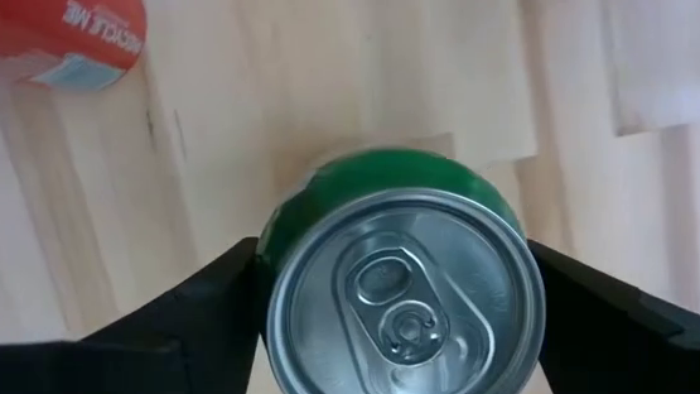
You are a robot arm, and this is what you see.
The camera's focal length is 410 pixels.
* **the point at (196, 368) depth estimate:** 7 centimeters
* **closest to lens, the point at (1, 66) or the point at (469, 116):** the point at (1, 66)
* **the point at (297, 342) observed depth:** 8 centimeters
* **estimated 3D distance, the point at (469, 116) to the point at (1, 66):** 18 centimeters
